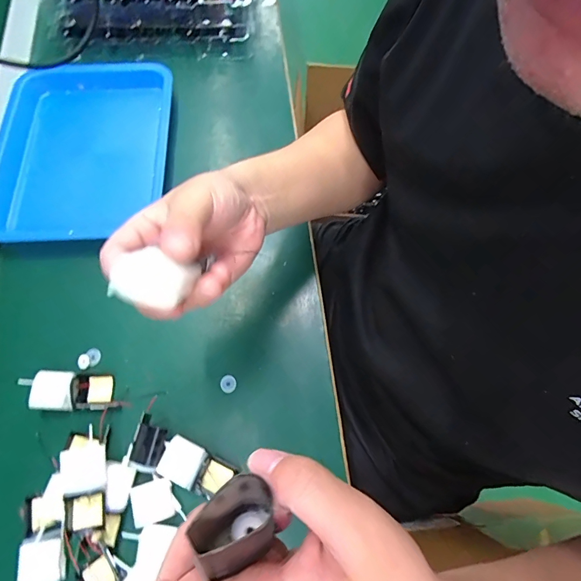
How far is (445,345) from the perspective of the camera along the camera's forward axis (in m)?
0.305

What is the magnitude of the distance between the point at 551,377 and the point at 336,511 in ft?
0.478

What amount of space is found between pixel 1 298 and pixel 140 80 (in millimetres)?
358

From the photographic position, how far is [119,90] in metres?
0.568

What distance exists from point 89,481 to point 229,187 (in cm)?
29.6

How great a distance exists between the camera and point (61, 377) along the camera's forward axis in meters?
0.406

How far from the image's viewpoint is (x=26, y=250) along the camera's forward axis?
463 mm

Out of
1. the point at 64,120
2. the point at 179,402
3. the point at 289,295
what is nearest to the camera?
the point at 179,402

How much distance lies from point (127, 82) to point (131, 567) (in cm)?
61.0

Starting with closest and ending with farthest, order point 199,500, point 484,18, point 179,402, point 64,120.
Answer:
point 484,18
point 199,500
point 179,402
point 64,120

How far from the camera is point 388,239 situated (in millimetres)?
387

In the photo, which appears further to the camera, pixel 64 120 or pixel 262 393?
pixel 64 120

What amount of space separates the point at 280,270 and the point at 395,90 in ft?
0.800

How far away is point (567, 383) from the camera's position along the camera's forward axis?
20.9 cm

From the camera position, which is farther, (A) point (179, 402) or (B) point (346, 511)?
(A) point (179, 402)

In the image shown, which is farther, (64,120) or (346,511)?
(64,120)

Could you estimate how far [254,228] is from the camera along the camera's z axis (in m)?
0.301

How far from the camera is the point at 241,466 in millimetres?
393

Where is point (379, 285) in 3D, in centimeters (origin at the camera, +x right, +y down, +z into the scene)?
(9.6, -0.6, 40.9)

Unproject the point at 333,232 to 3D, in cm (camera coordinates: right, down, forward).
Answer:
(6.5, -8.8, 57.9)

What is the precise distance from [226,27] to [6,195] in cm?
39.2

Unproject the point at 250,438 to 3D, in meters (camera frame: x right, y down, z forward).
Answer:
(-0.042, 0.157, 0.400)

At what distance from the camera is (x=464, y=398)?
310mm
